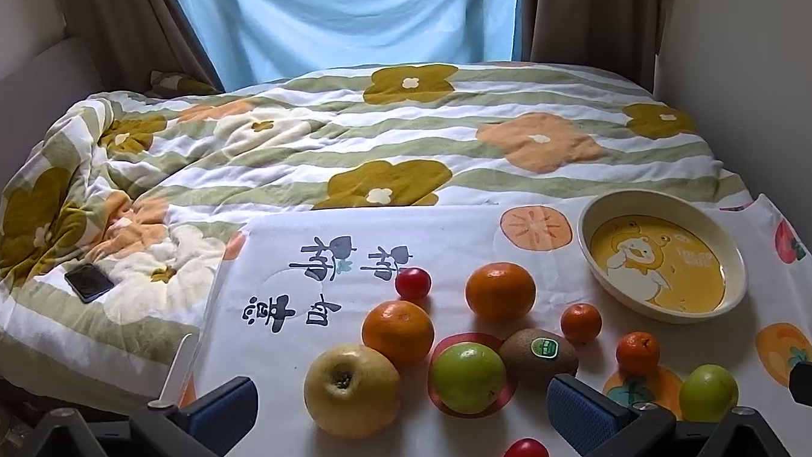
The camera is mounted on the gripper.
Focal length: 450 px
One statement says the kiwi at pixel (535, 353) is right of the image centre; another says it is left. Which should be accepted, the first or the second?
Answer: the first
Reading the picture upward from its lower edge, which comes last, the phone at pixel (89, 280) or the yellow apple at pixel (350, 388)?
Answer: the phone
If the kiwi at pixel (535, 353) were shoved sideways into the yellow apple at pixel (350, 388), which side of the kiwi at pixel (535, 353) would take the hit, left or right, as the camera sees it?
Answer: left
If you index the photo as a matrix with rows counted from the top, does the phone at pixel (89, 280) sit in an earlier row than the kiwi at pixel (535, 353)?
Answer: yes
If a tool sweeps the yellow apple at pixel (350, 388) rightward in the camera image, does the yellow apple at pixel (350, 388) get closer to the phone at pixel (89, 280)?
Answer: no
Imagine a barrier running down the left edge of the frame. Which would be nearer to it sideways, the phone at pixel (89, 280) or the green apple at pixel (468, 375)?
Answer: the phone
